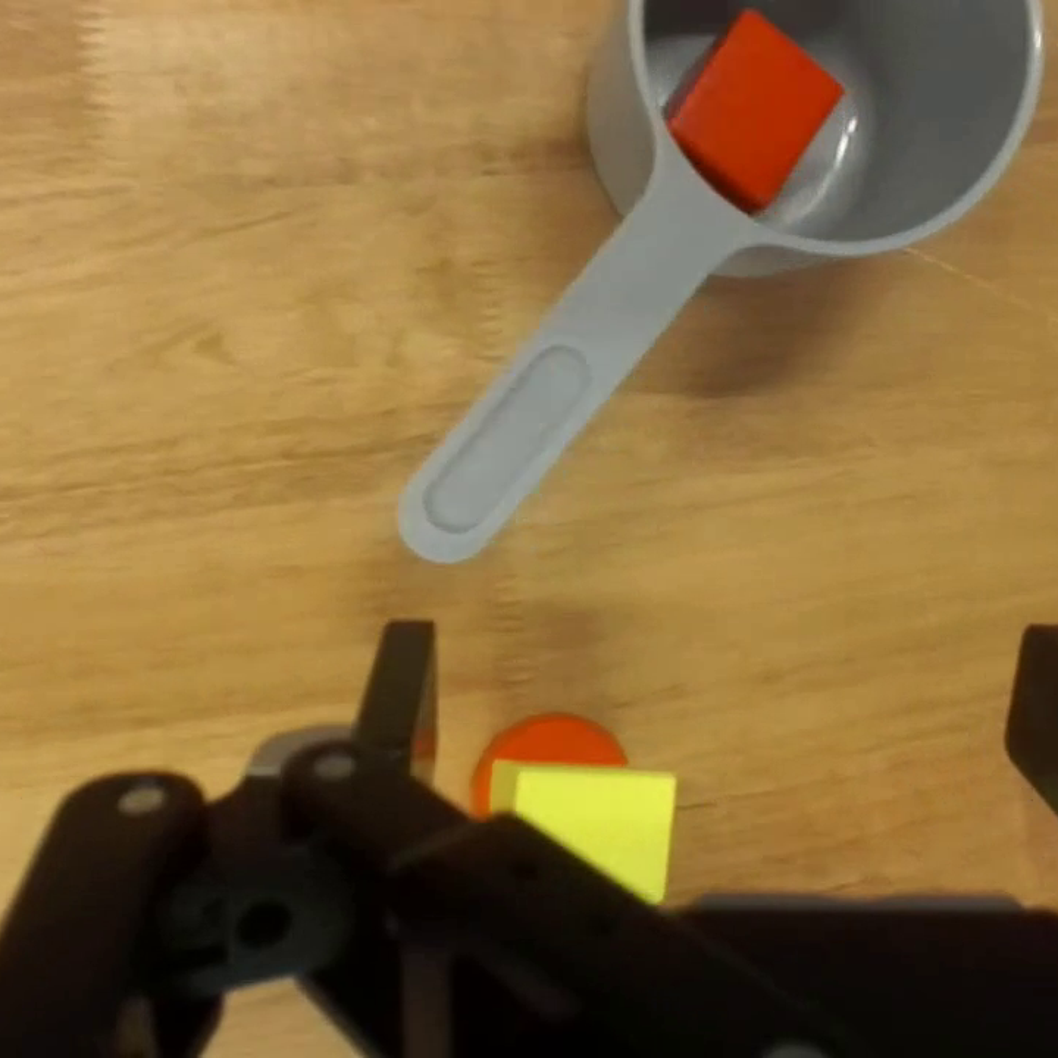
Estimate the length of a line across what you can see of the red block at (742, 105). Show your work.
True size ~ 2.8 cm
Edge pixels: (697, 72), (805, 153)
Apparent size = sqrt((805 - 697)**2 + (153 - 72)**2) = 135 px
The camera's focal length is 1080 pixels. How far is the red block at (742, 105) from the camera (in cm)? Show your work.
Depth = focal length * true size / apparent size = 1080 * 2.8 / 135 = 22.4 cm
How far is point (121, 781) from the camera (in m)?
0.107
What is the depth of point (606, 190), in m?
0.247
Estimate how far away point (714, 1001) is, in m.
0.074
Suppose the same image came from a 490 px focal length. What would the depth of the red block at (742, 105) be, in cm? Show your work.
Depth = focal length * true size / apparent size = 490 * 2.8 / 135 = 10.2 cm
